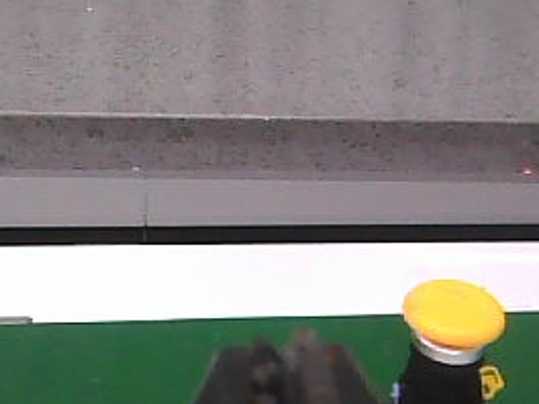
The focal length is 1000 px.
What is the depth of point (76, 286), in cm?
61.3
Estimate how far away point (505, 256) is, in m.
0.673
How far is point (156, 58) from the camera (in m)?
0.692
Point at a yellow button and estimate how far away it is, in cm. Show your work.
Pixel: (452, 313)
Opposite edges: (405, 314), (505, 314)
Size in pixels = 505 - 405 = 100 px
Physical size ≈ 3.8 cm
Distance from the camera = focal length · physical size / size in pixels = 1000 · 3.8 / 100 = 38.0 cm
